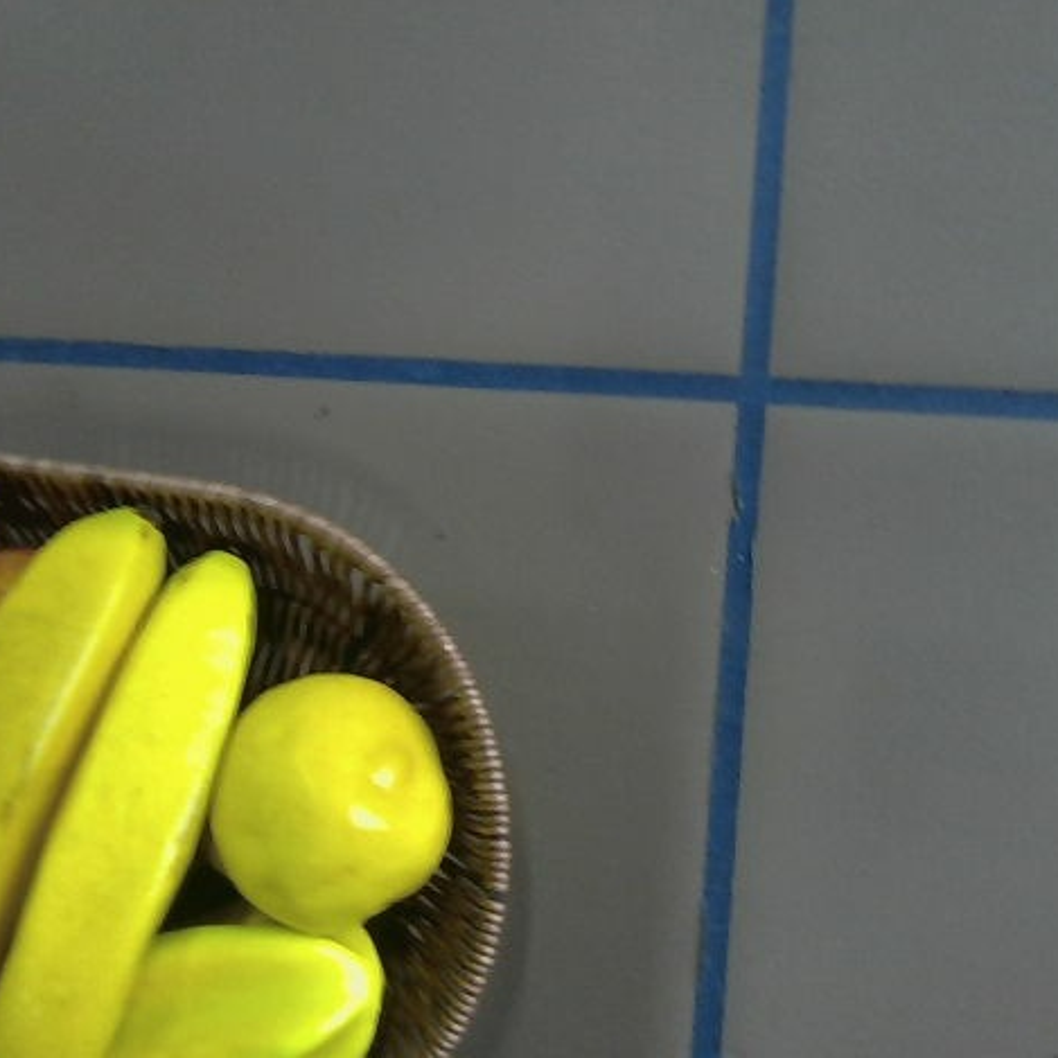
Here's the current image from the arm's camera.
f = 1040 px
Q1. Quick check: is the round yellow fruit at (332, 792) narrow enough for fingers that open to 0.2 m? Reply YES or NO.
A1. YES

Q2. From the camera's view, to reach the yellow-green ridged fruit at (127, 831), which way must the round yellow fruit at (332, 792) travel horizontally?
A2. left

